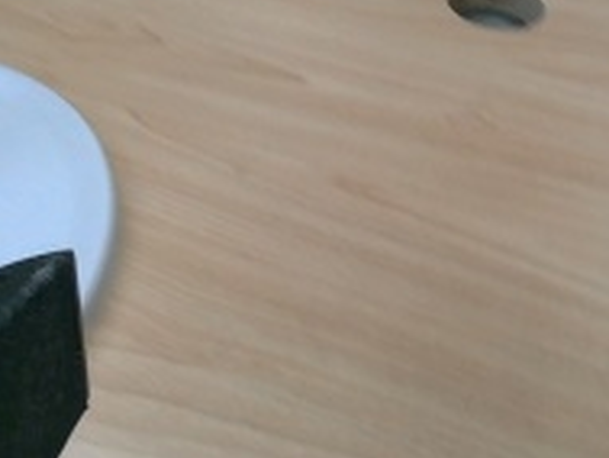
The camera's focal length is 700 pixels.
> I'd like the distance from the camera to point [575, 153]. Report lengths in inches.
About 10.9 inches from the camera.
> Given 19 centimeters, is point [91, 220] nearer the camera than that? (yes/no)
no
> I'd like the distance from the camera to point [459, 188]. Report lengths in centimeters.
26.1 centimeters.
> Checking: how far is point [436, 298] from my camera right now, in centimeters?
Approximately 22.7 centimeters.
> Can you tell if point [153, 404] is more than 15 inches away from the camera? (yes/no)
no
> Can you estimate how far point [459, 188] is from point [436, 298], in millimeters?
53 millimeters
